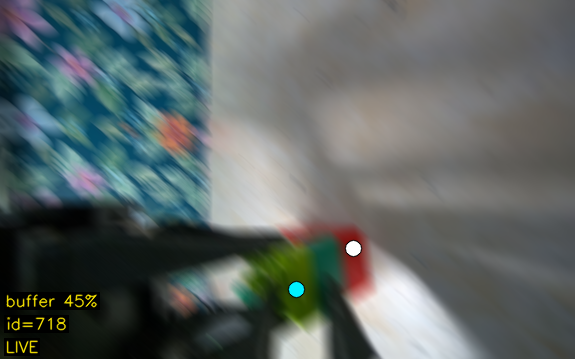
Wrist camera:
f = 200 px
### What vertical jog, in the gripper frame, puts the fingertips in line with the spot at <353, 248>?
0.5 cm up

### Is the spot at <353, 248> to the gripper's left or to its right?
right

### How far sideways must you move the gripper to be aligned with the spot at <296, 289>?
0.1 cm to the left

